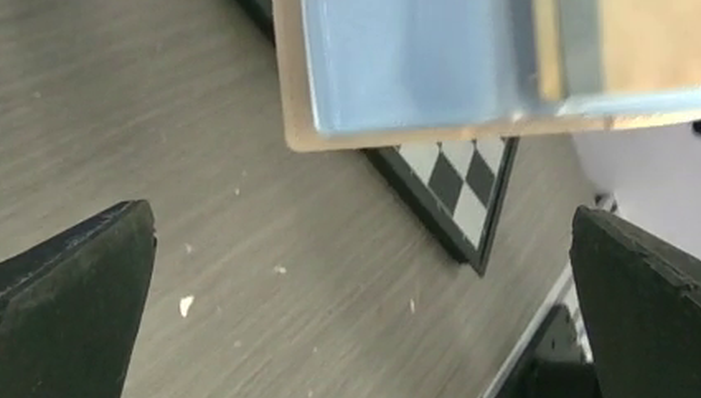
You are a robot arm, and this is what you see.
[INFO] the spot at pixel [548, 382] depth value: 0.560 meters
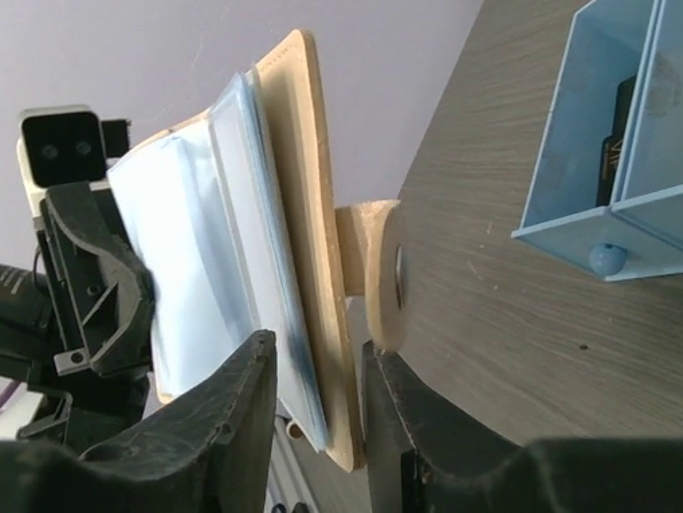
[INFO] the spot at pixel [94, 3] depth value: 0.691 meters
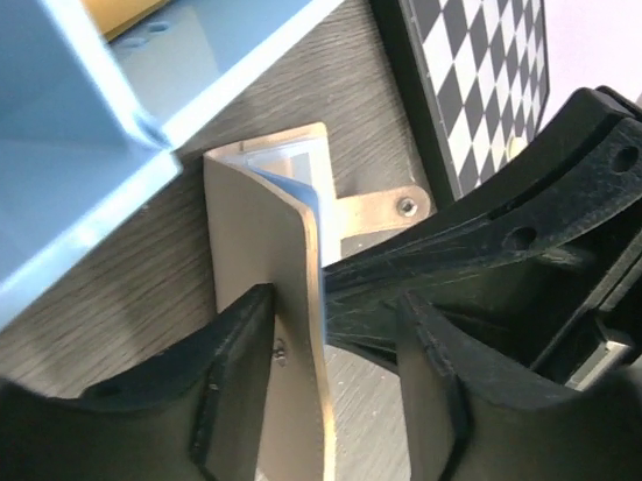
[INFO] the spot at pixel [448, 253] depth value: 0.148 meters
